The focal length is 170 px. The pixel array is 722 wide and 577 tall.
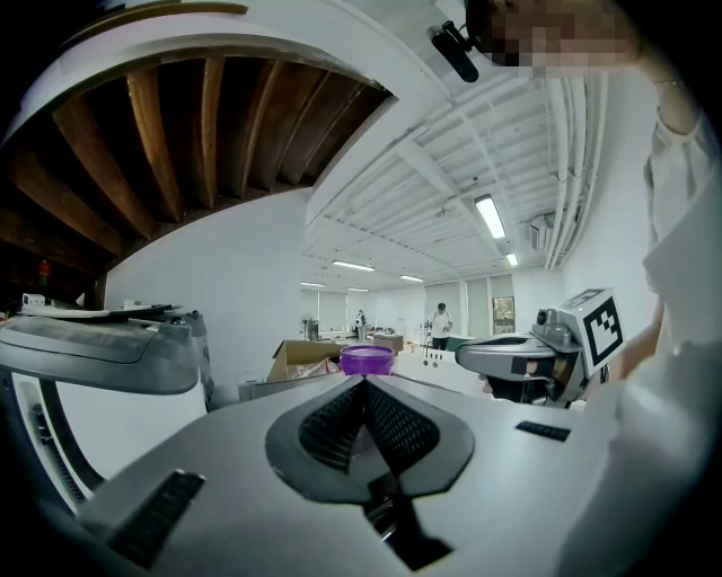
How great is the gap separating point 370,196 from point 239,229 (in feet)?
5.311

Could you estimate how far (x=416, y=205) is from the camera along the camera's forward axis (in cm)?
224.7

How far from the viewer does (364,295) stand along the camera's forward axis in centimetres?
589.2

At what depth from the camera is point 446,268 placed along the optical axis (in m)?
4.522

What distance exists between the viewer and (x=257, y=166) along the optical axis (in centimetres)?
105.8

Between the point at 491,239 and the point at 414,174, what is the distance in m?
2.178

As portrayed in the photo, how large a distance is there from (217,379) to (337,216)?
2.605m

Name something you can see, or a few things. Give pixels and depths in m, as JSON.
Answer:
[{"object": "purple bucket", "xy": [367, 360], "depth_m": 0.437}]

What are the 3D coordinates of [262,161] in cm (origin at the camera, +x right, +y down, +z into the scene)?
(-76.8, -99.5, 102.6)

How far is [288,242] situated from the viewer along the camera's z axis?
5.260 feet

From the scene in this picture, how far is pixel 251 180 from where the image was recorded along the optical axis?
1207 mm

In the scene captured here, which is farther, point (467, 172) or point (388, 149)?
point (467, 172)

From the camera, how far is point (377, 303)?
5822 mm

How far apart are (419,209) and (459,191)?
2.149 feet

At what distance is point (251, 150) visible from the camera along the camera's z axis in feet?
2.649

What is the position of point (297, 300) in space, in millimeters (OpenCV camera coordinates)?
(-647, 113, 1658)

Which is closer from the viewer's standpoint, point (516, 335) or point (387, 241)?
point (516, 335)
